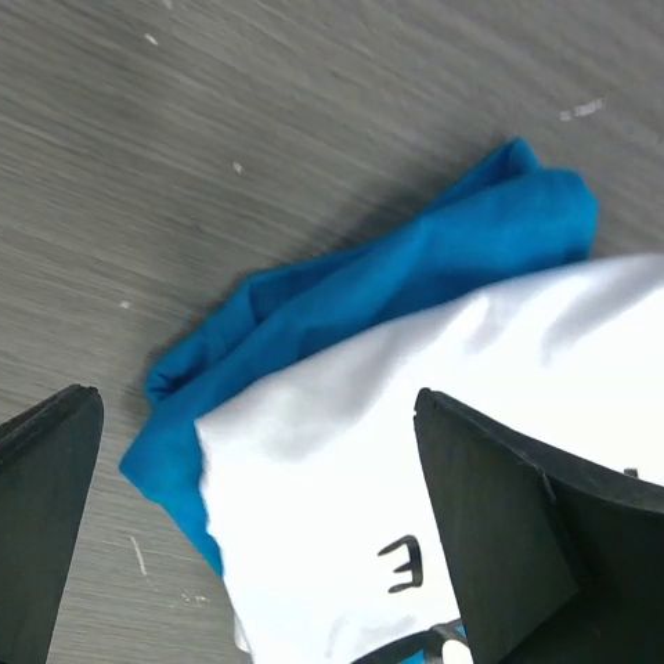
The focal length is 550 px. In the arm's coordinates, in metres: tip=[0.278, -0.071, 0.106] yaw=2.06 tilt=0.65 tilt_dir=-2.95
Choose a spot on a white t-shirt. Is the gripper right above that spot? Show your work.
White t-shirt: pixel (587, 356)
Where the gripper would land: (216, 331)
Gap right in the picture ≈ 0.130 m
Gap up in the picture ≈ -0.001 m
Picture right, in the arm's axes = (cos(yaw), sin(yaw)) = (cos(2.06), sin(2.06)) = (-0.470, 0.883)
Picture up, in the arm's axes = (-sin(yaw), cos(yaw)) = (-0.883, -0.470)
Move = gap right × picture right + gap up × picture up = 0.130 × (-0.470, 0.883) + (-0.001) × (-0.883, -0.470) = (-0.060, 0.115) m
Target = tip + move = (0.278, -0.071) + (-0.060, 0.115) = (0.218, 0.044) m
Distance to move = √((-0.060)² + 0.115²) = 0.130 m
Lined up (within 0.02 m)? 0.130 ≥ 0.02, so no
